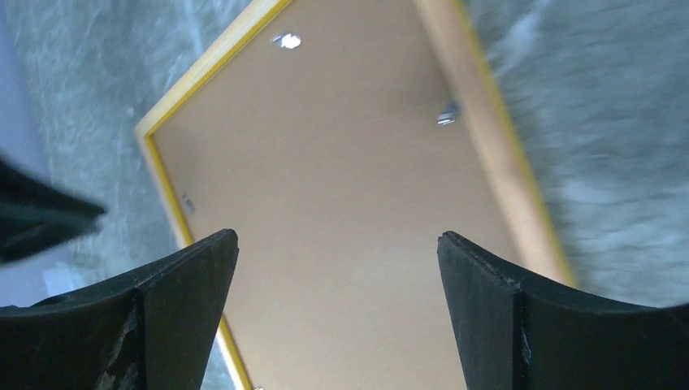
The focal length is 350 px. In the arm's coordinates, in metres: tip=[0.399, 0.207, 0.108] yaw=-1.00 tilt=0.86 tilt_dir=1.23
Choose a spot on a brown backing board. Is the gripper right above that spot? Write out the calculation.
Brown backing board: at (314, 162)
Going straight down, the gripper lands at: (428, 195)
Offset right in the image ~ -0.091 m
Offset up in the image ~ 0.014 m
Image right, in the arm's axes = (cos(yaw), sin(yaw)) = (cos(-1.00), sin(-1.00)) = (0.540, -0.841)
Image up, in the arm's axes = (-sin(yaw), cos(yaw)) = (0.841, 0.540)
Move = offset right * image right + offset up * image up = -0.091 * (0.540, -0.841) + 0.014 * (0.841, 0.540) = (-0.037, 0.084) m
New position = tip + move = (0.399, 0.207) + (-0.037, 0.084) = (0.362, 0.291) m
Length of the move = sqrt((-0.037)**2 + 0.084**2) = 0.092 m
Lined up (within 0.02 m)? 0.092 >= 0.02, so no
